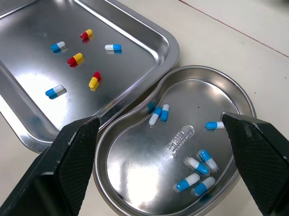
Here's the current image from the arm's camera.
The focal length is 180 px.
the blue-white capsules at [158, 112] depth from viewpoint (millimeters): 192
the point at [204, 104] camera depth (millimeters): 201
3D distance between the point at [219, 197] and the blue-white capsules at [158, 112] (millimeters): 96
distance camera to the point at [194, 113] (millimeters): 197
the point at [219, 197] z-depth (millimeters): 141
